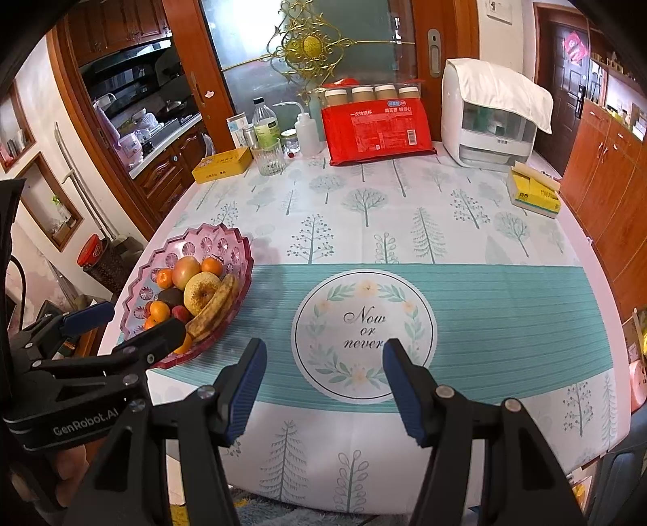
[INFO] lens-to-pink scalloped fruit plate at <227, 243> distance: 409 mm
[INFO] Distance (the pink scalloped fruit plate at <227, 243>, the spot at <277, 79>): 596 mm
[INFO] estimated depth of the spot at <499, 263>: 357 mm
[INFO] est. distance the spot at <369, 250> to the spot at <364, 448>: 305 mm
